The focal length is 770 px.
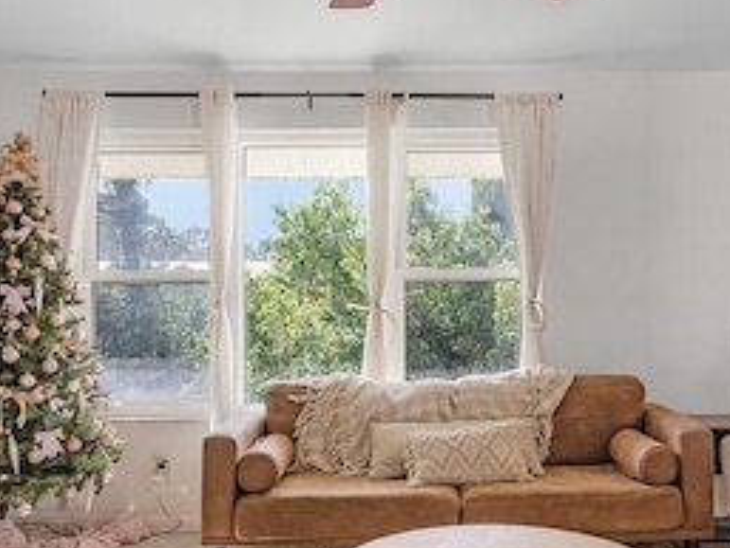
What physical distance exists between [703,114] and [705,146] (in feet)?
0.56

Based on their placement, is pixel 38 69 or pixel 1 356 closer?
pixel 1 356

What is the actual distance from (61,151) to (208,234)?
2.80 feet

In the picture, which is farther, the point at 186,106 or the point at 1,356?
the point at 186,106

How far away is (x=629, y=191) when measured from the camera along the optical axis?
4080 millimetres

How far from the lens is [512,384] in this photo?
3689 mm

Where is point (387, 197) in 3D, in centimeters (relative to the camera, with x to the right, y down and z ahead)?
(15, -41, 420)

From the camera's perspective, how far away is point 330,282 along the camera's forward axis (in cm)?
433

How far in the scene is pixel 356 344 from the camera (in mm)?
4305

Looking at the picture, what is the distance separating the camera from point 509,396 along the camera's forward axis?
12.0 ft

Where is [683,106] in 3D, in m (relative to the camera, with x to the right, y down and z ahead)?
(1.77, -0.92, 4.05)

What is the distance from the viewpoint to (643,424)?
359 centimetres

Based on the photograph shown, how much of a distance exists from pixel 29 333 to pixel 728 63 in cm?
375

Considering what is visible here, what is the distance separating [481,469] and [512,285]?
1.31 m

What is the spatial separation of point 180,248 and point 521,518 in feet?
8.11

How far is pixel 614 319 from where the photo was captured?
13.3 ft

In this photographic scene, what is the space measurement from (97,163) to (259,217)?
92 centimetres

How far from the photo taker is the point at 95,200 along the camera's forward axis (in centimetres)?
450

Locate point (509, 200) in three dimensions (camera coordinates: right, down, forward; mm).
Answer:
(808, -394, 4101)

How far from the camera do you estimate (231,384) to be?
4241 millimetres
